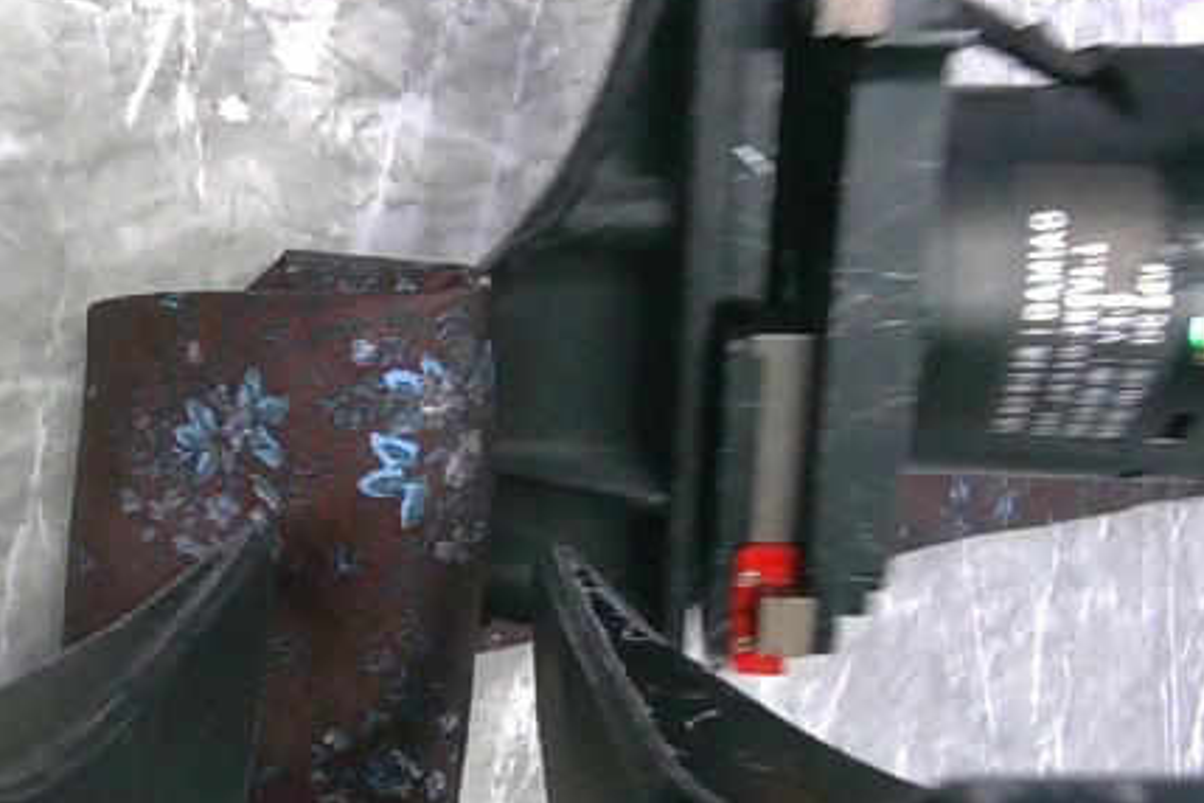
will need to grip the label, how wide is it
Give it in cm.
1.9cm
Checking: how far is the fabric seen at (x=312, y=408) from my camera right now?
(A) 22.8cm
(B) 15.0cm
B
Quick question, how long is the label?
(A) 1.6cm
(B) 3.4cm
(C) 0.4cm
(D) 0.8cm
B
How far does the camera sit from the label?
(A) 13.5cm
(B) 7.0cm
(C) 3.6cm
A
